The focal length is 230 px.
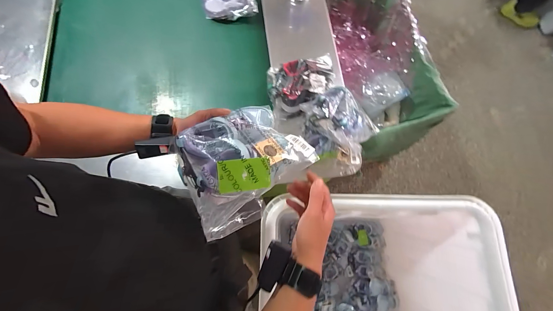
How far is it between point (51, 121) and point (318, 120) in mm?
563

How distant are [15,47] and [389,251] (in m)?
1.828

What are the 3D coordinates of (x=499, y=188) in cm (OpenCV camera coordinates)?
(139.8, 20.9, 145.3)

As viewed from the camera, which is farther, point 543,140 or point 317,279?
point 543,140

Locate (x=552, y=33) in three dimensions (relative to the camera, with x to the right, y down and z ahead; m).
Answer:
(2.172, -0.963, 1.825)

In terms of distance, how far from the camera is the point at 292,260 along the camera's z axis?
0.369 meters

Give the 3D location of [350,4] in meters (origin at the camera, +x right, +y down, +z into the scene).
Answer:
(0.368, -0.755, 1.162)

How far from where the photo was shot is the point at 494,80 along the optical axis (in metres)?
1.790

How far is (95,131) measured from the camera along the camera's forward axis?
0.404 metres

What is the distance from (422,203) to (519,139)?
1465 mm

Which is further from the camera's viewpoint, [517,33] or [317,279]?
[517,33]

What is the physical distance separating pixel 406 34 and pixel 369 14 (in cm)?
22.1

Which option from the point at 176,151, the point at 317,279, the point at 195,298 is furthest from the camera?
the point at 176,151

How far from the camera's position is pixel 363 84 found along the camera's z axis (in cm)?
115.3

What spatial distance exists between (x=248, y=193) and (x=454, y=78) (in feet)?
6.546

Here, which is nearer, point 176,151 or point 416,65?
point 176,151

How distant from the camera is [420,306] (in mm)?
1005

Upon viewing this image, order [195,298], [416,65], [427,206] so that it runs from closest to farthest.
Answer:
[195,298] < [427,206] < [416,65]

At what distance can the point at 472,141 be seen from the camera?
1.486 m

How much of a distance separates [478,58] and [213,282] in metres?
2.452

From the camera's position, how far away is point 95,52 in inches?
38.76

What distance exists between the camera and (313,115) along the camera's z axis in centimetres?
66.4

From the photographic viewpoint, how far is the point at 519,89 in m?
1.750
